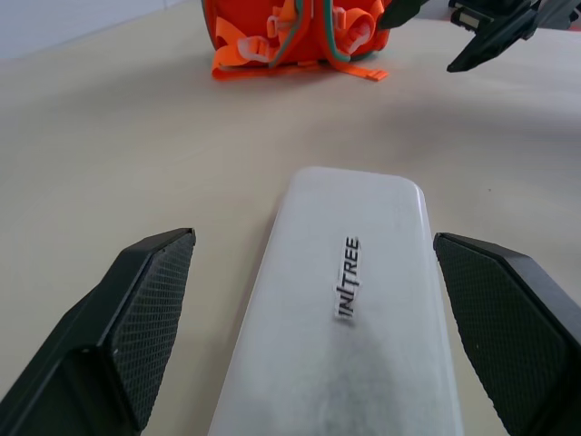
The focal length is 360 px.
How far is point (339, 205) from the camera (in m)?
0.17
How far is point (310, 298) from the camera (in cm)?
13.4
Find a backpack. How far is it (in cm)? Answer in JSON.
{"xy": [287, 35], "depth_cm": 35.4}
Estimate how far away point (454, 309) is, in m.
0.09
